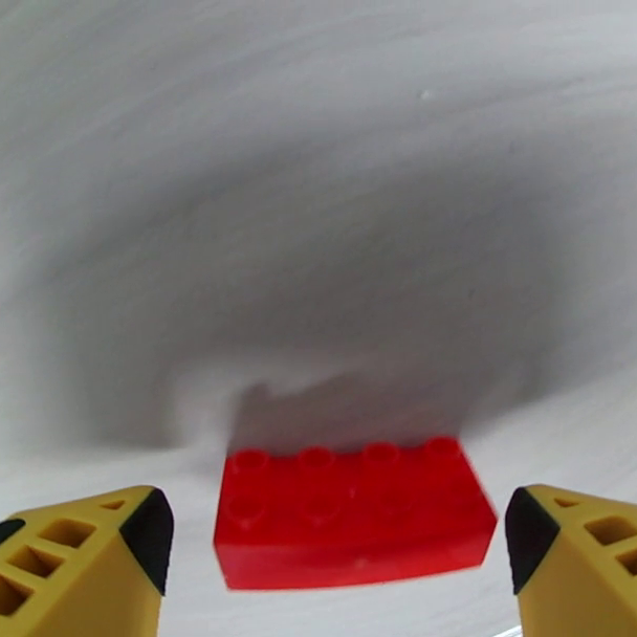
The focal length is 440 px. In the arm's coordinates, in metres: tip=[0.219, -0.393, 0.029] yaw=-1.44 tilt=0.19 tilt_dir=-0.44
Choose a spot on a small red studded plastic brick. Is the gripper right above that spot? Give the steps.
Small red studded plastic brick: at (353, 507)
Spot straight below the gripper: (335, 525)
Offset right in the picture ≈ 0.004 m
Offset up in the picture ≈ 0.007 m
Picture right, in the arm's axes = (cos(yaw), sin(yaw)) = (cos(-1.44), sin(-1.44)) = (0.130, -0.991)
Picture up, in the arm's axes = (-sin(yaw), cos(yaw)) = (0.991, 0.130)
Move = offset right · picture right + offset up · picture up = 0.004 · (0.130, -0.991) + 0.007 · (0.991, 0.130) = (0.007, -0.003) m
Target = tip + move = (0.219, -0.393) + (0.007, -0.003) = (0.226, -0.396) m
Length of the move = √(0.007² + (-0.003)²) = 0.008 m
Lined up (within 0.02 m)? 0.008 < 0.02, so yes
